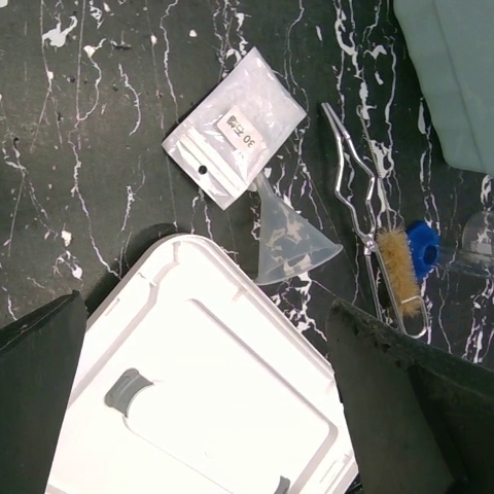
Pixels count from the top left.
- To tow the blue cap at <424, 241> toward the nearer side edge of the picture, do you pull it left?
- No.
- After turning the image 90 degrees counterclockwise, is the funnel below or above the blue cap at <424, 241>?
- Below.
